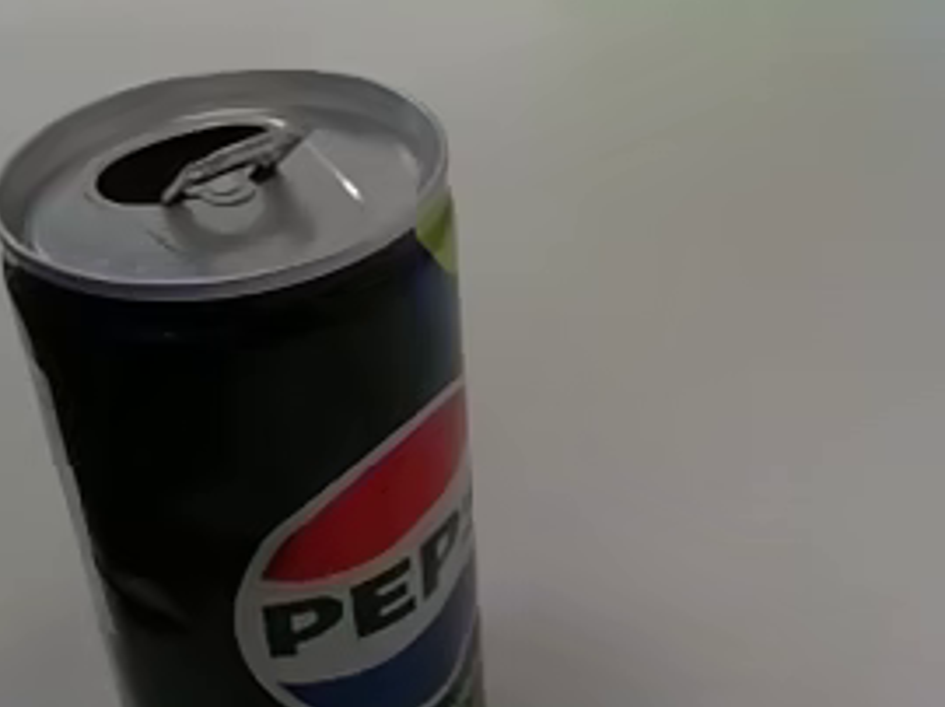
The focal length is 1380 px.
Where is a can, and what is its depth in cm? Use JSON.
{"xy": [246, 355], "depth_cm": 14.2}
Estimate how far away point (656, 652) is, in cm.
22.5
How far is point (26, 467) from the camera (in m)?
0.27
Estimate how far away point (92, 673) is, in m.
0.23
